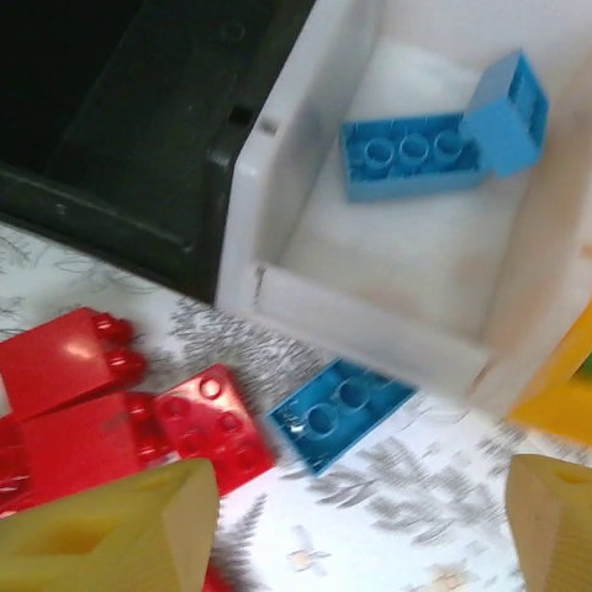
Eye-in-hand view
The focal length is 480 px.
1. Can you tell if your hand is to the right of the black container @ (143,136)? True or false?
True
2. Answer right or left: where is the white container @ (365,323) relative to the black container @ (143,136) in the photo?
Right
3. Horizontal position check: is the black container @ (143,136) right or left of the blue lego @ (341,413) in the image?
Left
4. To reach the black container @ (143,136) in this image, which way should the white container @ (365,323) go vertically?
Up
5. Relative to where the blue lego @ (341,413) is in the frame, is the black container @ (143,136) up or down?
Up
